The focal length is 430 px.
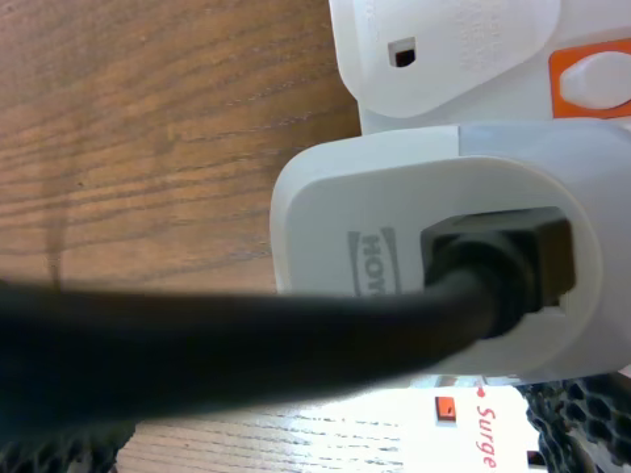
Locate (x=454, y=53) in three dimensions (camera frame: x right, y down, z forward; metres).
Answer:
(0.031, -0.041, 0.095)

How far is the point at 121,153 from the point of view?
0.562 ft

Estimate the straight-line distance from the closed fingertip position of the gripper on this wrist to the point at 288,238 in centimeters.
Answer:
3.6

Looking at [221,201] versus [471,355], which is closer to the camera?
[471,355]

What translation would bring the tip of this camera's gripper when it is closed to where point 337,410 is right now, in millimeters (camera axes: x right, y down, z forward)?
(9, 27, 56)

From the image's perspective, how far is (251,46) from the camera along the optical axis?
0.144 meters

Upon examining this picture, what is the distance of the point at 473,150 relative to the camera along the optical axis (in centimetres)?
7.0

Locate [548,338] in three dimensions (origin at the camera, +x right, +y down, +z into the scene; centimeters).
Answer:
(3.7, 1.6, 6.8)

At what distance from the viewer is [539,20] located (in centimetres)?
8.9

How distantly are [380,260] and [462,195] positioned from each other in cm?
1.8

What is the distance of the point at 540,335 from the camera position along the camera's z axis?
69mm

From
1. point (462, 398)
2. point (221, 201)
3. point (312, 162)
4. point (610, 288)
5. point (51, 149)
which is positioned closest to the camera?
point (610, 288)

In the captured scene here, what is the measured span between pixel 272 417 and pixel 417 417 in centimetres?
6.8

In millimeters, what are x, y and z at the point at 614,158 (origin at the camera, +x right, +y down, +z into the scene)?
(46, -12, 66)

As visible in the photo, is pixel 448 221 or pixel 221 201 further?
pixel 221 201

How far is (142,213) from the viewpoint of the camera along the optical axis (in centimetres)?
17.2

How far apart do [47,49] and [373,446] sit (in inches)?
8.10

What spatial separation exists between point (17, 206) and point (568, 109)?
0.224 meters

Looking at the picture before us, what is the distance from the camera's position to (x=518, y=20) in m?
0.090

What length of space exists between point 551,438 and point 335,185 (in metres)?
0.069

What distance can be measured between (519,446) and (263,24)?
0.471 feet

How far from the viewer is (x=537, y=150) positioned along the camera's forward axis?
6.7cm

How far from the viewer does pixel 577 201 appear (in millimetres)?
64

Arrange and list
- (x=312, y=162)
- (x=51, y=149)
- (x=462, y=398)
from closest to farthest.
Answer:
(x=312, y=162)
(x=462, y=398)
(x=51, y=149)

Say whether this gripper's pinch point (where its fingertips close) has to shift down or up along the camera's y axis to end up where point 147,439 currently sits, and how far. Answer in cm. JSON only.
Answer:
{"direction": "down", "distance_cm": 5.7}

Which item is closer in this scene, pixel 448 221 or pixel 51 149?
pixel 448 221

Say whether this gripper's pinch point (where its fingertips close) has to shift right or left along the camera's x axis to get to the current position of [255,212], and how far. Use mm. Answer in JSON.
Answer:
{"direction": "left", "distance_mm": 20}
